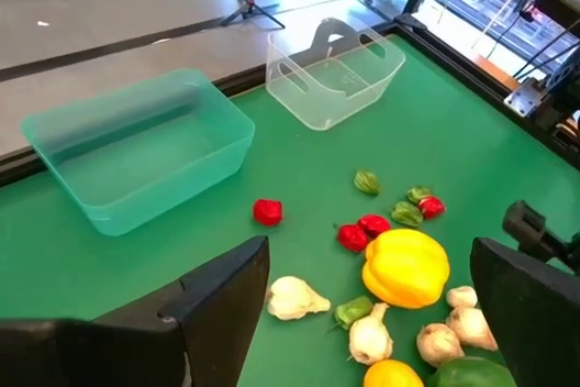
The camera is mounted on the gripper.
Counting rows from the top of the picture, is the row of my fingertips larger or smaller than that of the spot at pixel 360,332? Smaller.
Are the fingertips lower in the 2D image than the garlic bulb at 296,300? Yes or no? No.
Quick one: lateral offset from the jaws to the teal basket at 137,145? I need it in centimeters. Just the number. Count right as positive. -23.0
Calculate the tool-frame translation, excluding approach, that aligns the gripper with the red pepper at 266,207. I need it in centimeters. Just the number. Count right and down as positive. -7.8, 9.3
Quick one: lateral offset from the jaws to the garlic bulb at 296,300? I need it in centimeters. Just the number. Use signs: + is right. -4.0
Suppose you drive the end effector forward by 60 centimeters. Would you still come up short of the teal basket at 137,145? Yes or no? No.
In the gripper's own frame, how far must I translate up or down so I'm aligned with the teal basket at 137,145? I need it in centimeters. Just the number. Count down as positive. 3.3
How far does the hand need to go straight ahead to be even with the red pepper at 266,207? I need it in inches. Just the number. 10.4
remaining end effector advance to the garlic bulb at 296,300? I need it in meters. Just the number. 0.184
